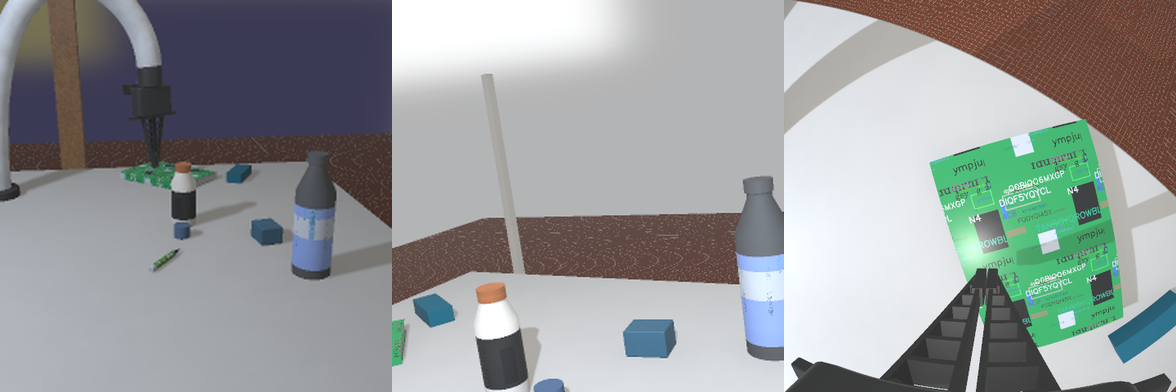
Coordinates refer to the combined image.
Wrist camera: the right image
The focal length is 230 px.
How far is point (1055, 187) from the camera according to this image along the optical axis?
0.179m

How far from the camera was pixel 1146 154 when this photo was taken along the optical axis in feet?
3.037

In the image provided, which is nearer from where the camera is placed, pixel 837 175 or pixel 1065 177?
pixel 1065 177

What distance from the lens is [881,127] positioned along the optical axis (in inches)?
8.05

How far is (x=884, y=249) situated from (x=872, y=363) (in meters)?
0.174

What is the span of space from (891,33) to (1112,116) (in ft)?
3.430

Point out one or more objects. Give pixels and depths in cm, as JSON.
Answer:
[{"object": "book", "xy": [1037, 227], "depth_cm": 18.2}, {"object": "block", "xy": [1147, 327], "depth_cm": 17.4}]

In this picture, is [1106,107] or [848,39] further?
[1106,107]

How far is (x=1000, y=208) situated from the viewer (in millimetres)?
183

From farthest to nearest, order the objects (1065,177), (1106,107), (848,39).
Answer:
(1106,107), (848,39), (1065,177)

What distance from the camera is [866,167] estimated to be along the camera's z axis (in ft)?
0.684

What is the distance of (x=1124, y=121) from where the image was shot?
3.033 ft

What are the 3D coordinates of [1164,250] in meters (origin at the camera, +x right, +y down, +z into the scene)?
(0.196, 0.059, 0.190)

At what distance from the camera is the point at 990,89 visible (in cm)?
19.4

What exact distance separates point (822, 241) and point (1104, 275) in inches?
11.52

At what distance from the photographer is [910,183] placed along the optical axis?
20.6 cm

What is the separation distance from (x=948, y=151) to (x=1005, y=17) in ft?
3.734

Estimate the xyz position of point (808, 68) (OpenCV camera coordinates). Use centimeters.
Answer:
(-22.0, -15.9, 20.8)
